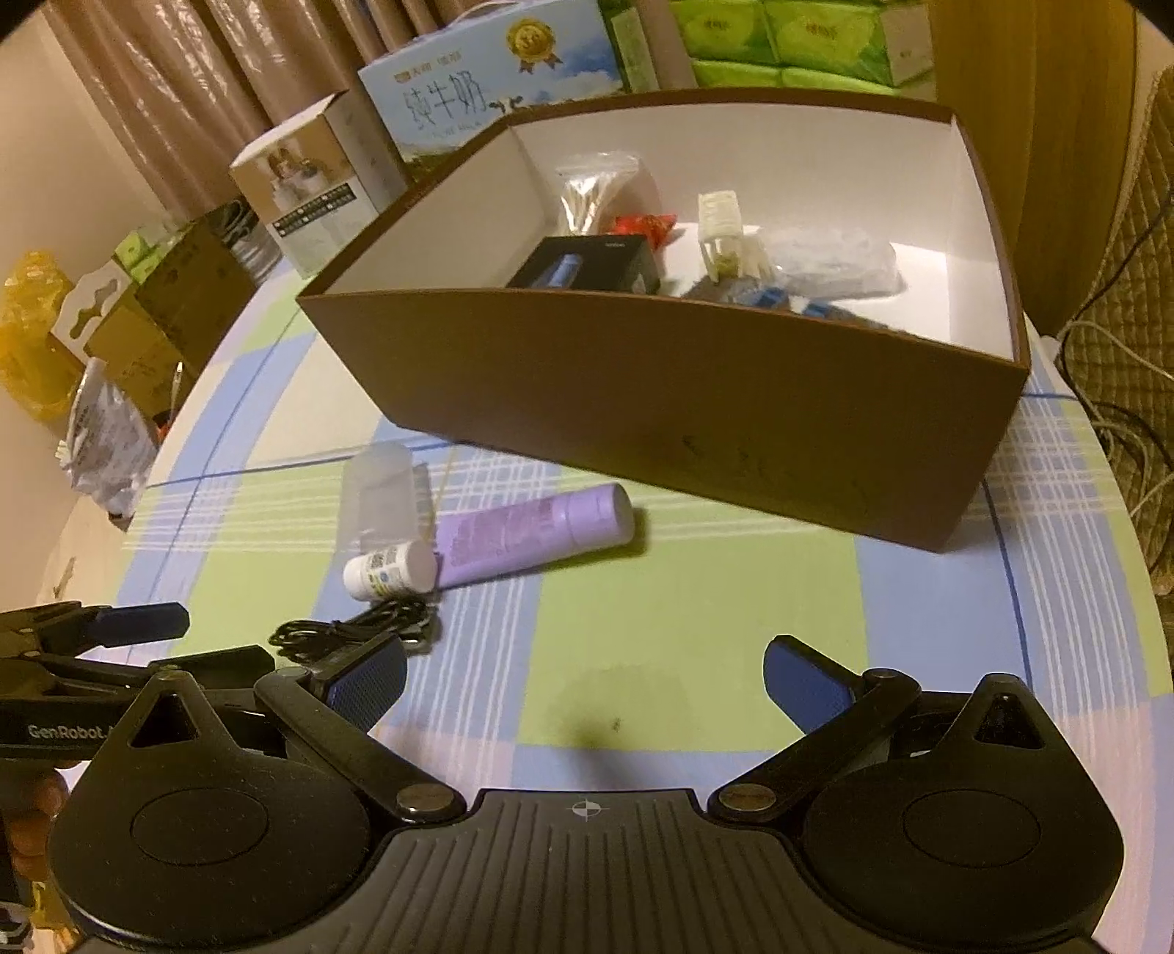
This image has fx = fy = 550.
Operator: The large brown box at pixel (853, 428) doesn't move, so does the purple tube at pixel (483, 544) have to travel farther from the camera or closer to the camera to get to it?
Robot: closer
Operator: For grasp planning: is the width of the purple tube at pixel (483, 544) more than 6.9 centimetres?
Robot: no
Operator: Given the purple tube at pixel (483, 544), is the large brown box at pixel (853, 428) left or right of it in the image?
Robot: right
